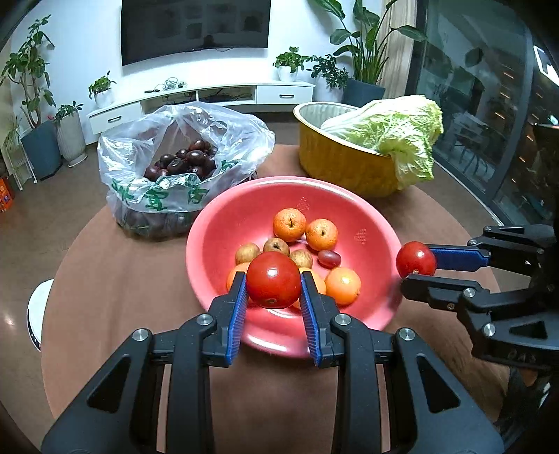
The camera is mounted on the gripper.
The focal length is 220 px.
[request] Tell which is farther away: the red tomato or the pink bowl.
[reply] The pink bowl
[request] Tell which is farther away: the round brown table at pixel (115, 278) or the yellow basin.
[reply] The yellow basin
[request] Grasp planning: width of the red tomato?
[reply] 28 mm
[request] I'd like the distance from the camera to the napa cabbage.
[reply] 216 mm
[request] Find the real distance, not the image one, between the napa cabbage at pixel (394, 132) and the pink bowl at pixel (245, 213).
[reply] 205 mm
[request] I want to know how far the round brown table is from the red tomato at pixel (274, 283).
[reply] 208 mm
